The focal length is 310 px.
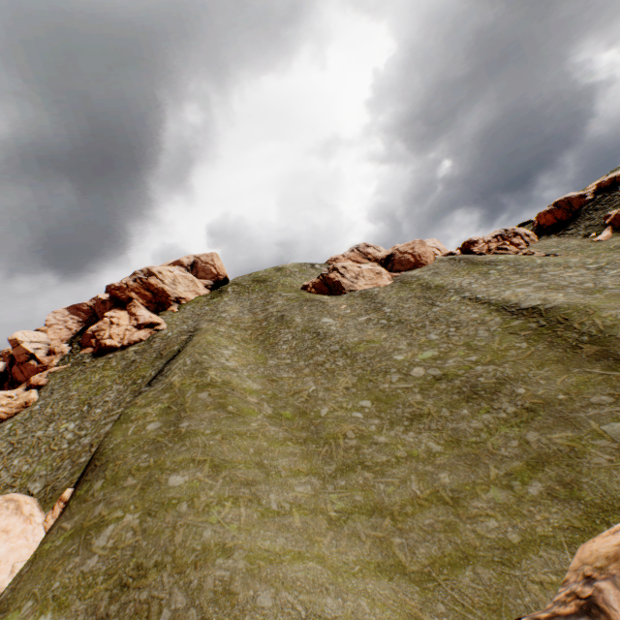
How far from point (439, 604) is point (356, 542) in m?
3.86

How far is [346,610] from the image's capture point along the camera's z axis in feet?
36.8

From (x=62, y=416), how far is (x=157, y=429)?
2609 centimetres

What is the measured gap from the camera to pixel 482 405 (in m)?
21.2

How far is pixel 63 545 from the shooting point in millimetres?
16297

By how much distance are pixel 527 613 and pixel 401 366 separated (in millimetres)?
18795

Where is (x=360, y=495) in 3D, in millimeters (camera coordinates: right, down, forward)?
(2838, 10351, 17297)

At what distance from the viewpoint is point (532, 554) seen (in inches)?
494

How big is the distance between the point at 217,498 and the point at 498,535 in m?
13.7

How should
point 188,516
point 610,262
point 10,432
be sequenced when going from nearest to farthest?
point 188,516, point 610,262, point 10,432

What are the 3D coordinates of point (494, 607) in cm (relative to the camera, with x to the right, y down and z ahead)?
(671, 1083, 1127)

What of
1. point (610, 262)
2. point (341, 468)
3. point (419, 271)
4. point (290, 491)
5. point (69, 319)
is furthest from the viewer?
point (69, 319)

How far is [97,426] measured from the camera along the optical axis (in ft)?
118

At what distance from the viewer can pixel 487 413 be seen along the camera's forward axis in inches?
805

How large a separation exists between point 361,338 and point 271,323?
55.8ft

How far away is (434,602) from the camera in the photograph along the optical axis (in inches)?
466

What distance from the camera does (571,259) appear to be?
130 feet

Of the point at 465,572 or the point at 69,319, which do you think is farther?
the point at 69,319

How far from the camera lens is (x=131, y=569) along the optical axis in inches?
543

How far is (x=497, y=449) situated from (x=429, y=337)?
1540cm

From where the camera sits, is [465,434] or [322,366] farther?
[322,366]

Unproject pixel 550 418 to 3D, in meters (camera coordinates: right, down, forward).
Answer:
(14.16, 6.35, 18.23)

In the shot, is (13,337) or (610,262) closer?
(610,262)
